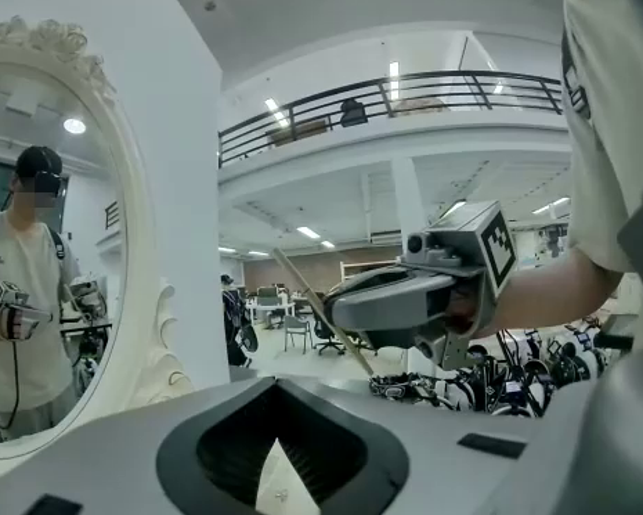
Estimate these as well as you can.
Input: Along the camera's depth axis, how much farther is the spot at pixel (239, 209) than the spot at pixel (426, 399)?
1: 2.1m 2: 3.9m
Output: 1
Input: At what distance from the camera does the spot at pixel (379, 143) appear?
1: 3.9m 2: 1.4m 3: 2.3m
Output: 3
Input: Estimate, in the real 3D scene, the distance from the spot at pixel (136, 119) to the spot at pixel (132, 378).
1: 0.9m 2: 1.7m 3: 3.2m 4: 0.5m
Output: 4
